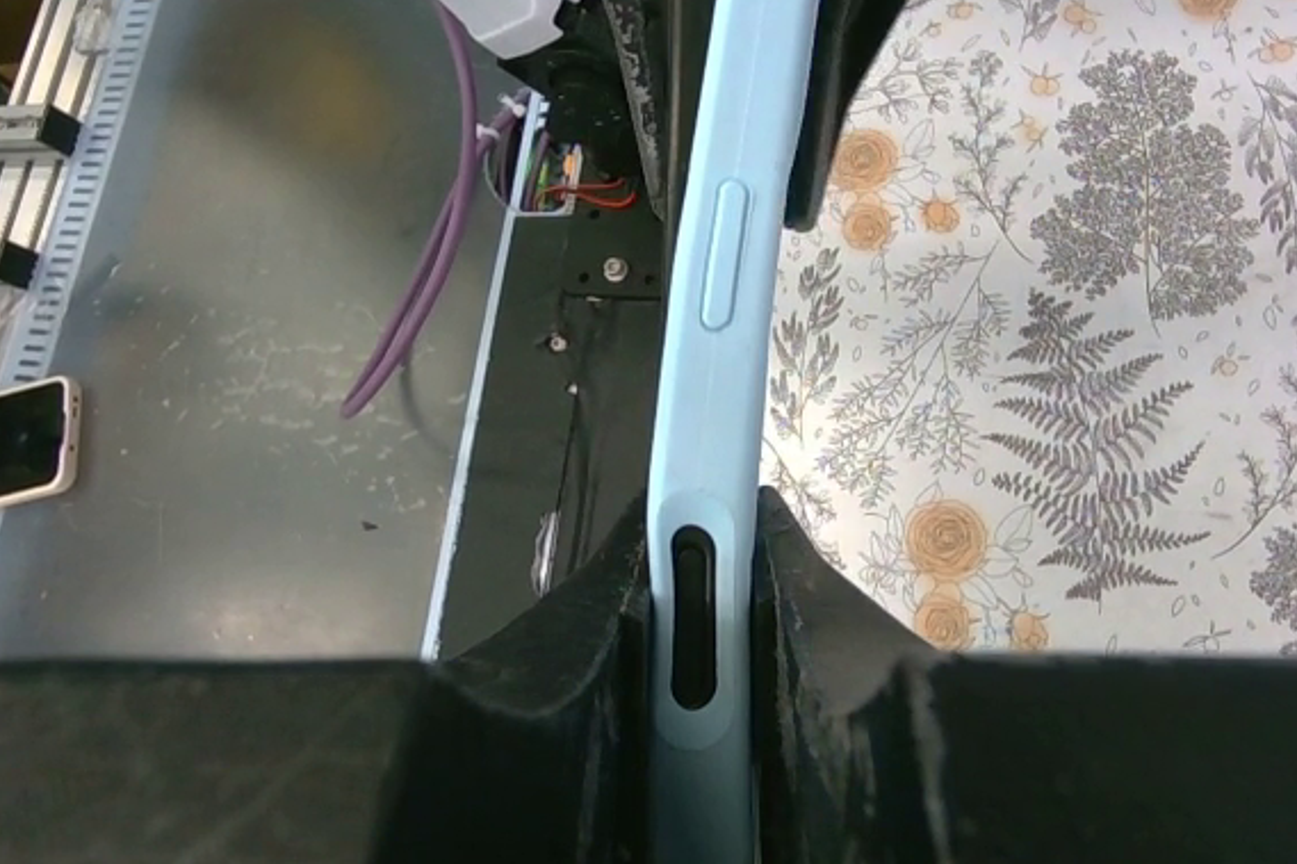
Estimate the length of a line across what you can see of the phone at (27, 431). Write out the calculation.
Physical size: about 7.9 cm
Edges: (27, 386), (27, 500)
Size in the image = 500 - 386 = 114 px
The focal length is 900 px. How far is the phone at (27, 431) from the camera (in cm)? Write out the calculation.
Depth = focal length * physical size / size in the image = 900 * 7.9 / 114 = 62.4 cm
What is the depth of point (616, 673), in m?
0.076
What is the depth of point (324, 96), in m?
0.615
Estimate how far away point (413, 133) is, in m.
0.587
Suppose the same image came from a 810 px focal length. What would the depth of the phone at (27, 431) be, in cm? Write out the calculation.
Depth = focal length * physical size / size in the image = 810 * 7.9 / 114 = 56.1 cm
